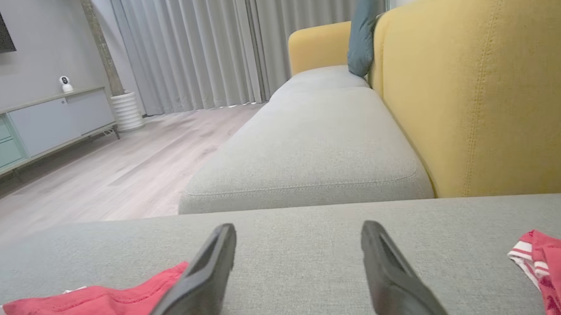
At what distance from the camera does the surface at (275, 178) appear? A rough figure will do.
2 ft

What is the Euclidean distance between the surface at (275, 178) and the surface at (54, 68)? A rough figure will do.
10 ft

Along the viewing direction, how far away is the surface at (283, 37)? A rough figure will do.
12 ft

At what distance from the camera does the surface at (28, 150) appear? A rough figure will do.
7 ft

